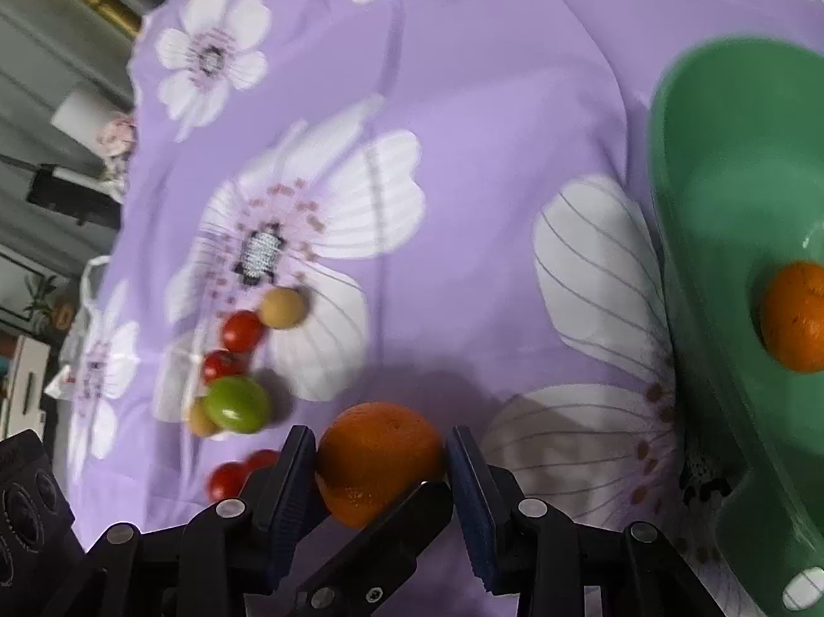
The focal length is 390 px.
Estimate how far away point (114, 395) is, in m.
0.327
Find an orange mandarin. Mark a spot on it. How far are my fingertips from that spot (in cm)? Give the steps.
Where the fingertips would meet: at (385, 443), depth: about 12.9 cm
Orange mandarin: at (381, 458), depth: about 11.0 cm
Forward = object depth - fingertip depth = 11.0 - 12.9 = -1.9 cm
Right of the fingertips: about -0.1 cm
Down from the fingertips: about -0.1 cm
Total distance = sqrt(forward^2 + right^2 + down^2) = sqrt((-1.9)^2 + (-0.1)^2 + (-0.1)^2) = 1.9 cm
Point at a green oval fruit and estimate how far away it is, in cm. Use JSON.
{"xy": [237, 405], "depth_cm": 19.6}
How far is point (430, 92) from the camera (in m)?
0.207
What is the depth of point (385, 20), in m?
0.315
